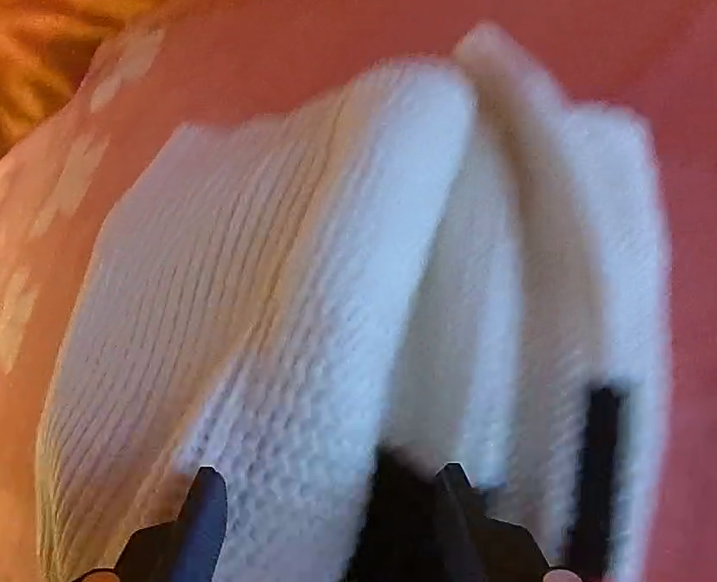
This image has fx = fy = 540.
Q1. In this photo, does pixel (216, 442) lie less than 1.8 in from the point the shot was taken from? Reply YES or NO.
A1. NO

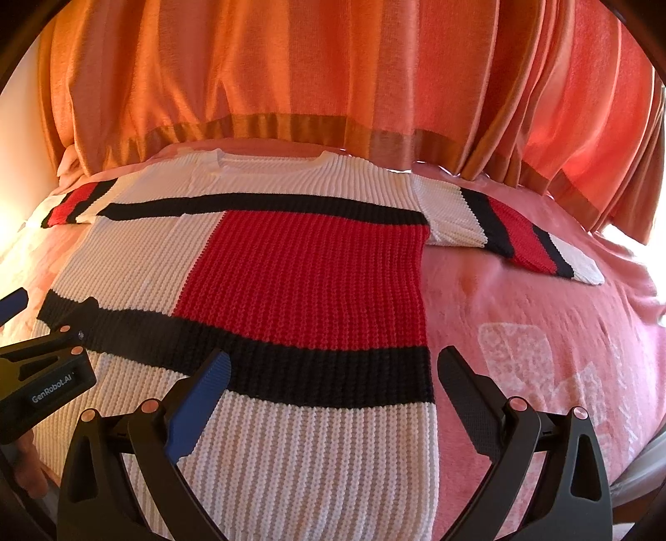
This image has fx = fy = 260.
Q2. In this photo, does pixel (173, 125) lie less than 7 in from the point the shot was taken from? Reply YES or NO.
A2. NO

